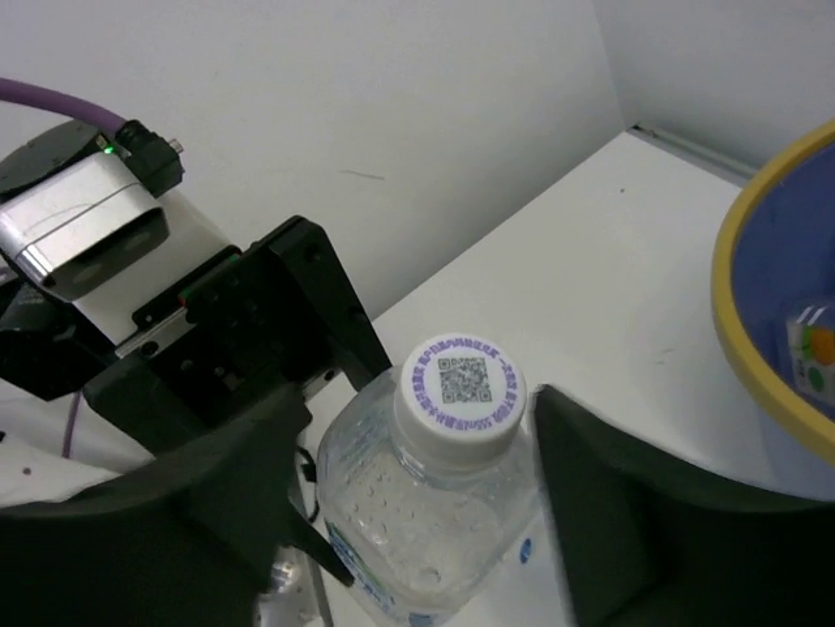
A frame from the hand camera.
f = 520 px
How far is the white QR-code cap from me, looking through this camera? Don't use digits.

twelve centimetres

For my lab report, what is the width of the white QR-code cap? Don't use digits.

three centimetres

